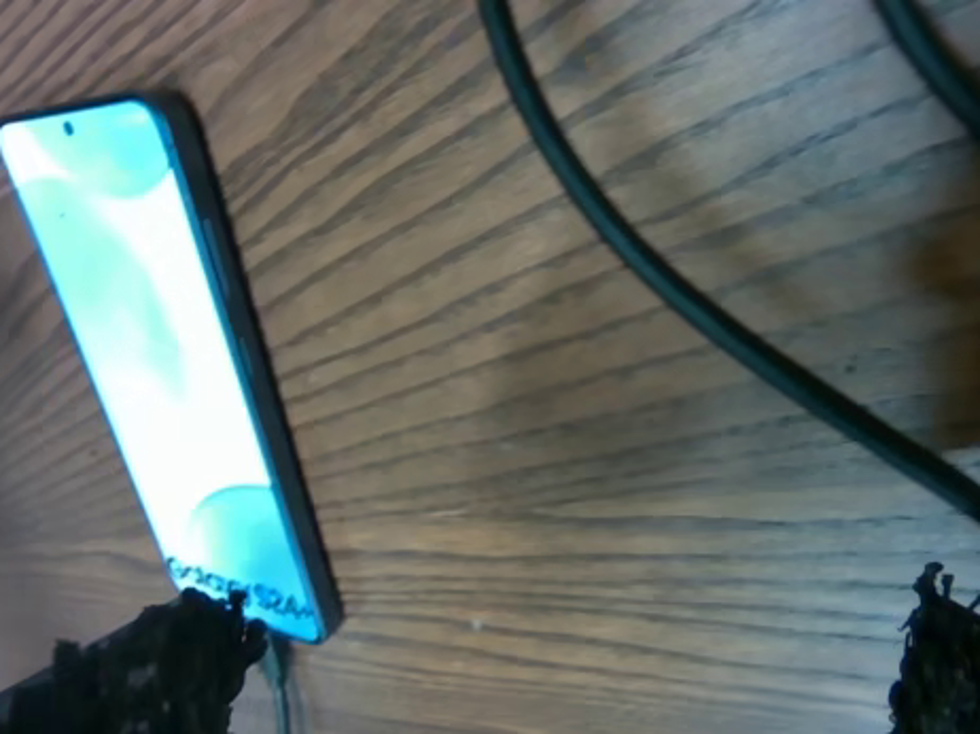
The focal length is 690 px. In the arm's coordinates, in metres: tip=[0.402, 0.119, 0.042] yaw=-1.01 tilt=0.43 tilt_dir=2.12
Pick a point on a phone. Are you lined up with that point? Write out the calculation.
Phone: at (107, 160)
Spot straight below the gripper: (686, 459)
Offset right in the picture ~ -0.145 m
Offset up in the picture ~ 0.051 m
Picture right, in the arm's axes = (cos(yaw), sin(yaw)) = (cos(-1.01), sin(-1.01)) = (0.532, -0.847)
Picture up, in the arm's axes = (-sin(yaw), cos(yaw)) = (0.847, 0.532)
Move = offset right * picture right + offset up * picture up = -0.145 * (0.532, -0.847) + 0.051 * (0.847, 0.532) = (-0.034, 0.150) m
Target = tip + move = (0.402, 0.119) + (-0.034, 0.150) = (0.368, 0.269) m
Distance to move = sqrt((-0.034)**2 + 0.150**2) = 0.154 m
Lined up (within 0.02 m)? 0.154 >= 0.02, so no
